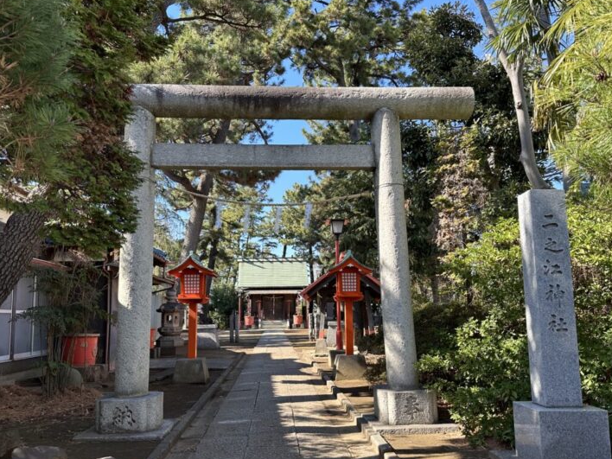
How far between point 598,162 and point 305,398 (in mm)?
7316

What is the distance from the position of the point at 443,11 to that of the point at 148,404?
1252 centimetres

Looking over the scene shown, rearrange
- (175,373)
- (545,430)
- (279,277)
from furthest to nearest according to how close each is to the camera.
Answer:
(279,277), (175,373), (545,430)

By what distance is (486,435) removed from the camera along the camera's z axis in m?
5.70

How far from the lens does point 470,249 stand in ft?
22.8

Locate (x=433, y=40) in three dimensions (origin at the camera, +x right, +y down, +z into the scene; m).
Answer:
(3.47, -5.15, 13.14)

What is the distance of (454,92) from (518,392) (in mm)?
4477

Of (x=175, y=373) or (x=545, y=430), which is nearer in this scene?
(x=545, y=430)

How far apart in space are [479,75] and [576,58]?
8537mm

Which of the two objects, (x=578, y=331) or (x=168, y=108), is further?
(x=168, y=108)

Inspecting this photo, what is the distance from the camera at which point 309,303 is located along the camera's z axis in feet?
103

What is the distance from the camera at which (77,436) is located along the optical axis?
20.3 ft

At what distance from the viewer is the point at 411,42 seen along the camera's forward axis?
1404 centimetres

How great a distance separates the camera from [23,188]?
161 inches

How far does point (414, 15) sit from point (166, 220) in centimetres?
1340

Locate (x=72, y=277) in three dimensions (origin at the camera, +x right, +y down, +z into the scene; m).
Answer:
(-4.74, 0.97, 9.62)

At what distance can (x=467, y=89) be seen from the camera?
24.8 ft

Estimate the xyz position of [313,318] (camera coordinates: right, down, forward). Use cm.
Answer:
(49, 590, 3127)

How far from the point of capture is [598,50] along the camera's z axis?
14.5 feet

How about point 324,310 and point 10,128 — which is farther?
point 324,310

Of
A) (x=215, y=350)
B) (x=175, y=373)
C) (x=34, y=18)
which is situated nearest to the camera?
(x=34, y=18)

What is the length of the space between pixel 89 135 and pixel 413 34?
12196mm

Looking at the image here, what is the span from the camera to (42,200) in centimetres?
370
